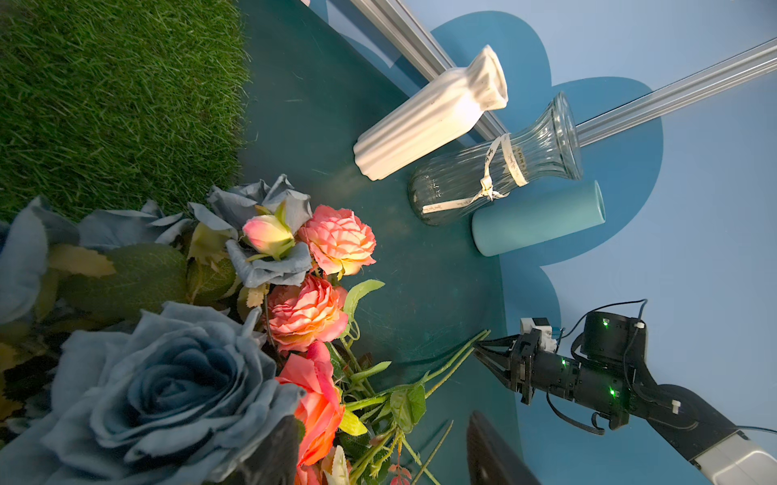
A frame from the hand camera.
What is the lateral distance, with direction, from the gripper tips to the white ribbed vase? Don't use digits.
Right by six centimetres
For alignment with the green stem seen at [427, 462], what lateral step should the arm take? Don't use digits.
Right by six centimetres
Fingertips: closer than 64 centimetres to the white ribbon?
Yes
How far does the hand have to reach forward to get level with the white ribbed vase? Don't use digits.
Twenty-four centimetres
